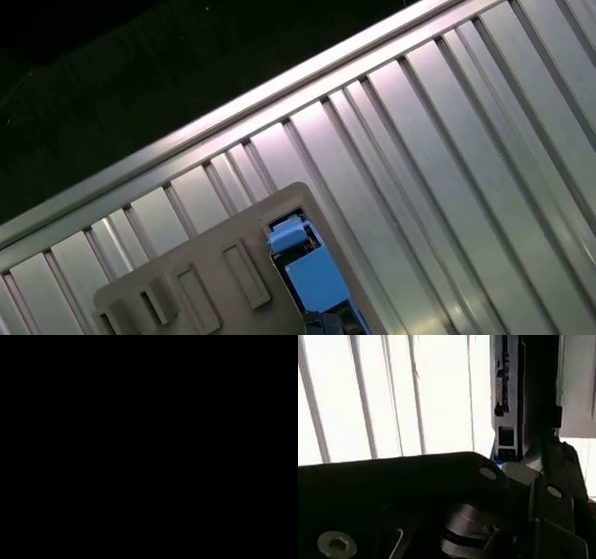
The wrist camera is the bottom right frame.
[request] So how far away from us is the disk at (523,351) in this picture in cm? Number only.
[reply] 14.8
[request] Which is closer: the surface at (509,420), the surface at (366,535)?
[reply] surface at (366,535)
[request] How far from the camera would you say the surface at (565,471) is in cm? Number only.
[reply] 13.7
[request] depth of the surface at (517,453)
Give it in cm. Number only.
[reply] 16.3
[request] What's the depth to the surface at (474,463) in cm? Number only.
[reply] 11.5
[request] Where along the depth axis is the surface at (355,345), counting from the camera in cm? Number only.
[reply] 32.3
